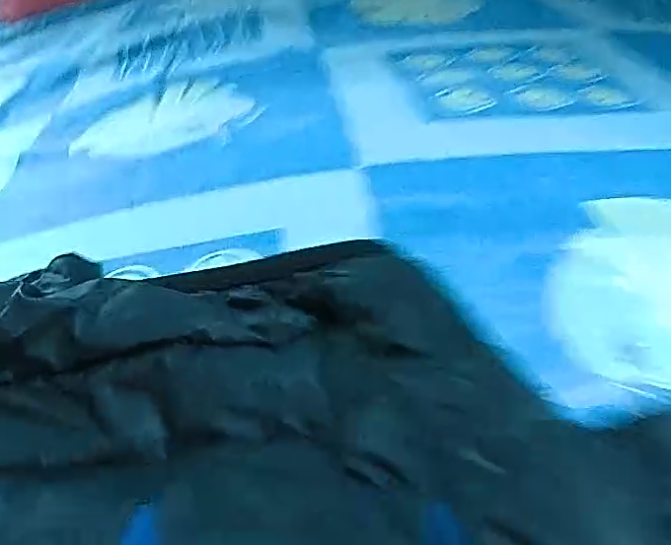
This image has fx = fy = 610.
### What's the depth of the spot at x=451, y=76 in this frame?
Approx. 41.1 centimetres

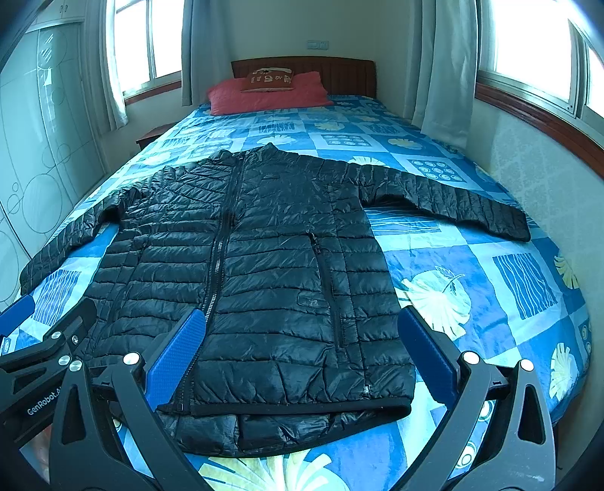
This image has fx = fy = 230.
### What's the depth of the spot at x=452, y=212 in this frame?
Approx. 41.7 centimetres

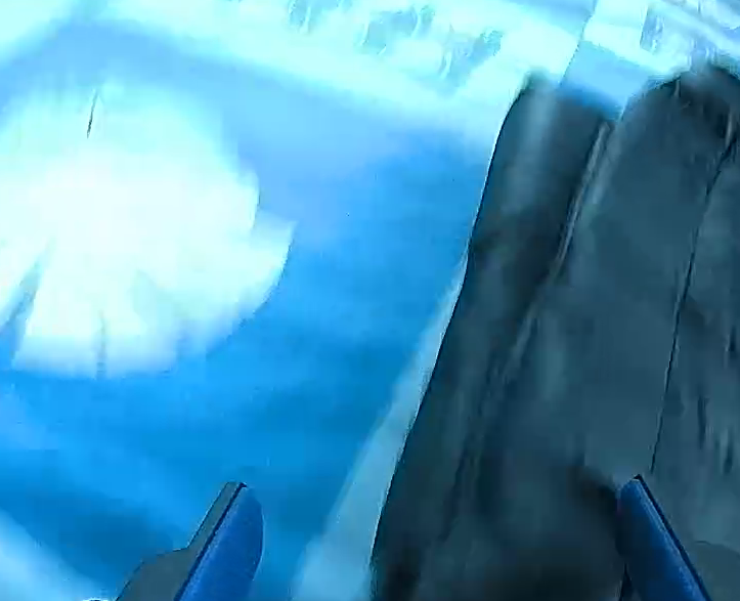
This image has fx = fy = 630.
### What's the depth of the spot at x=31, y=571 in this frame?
Approx. 13.7 centimetres

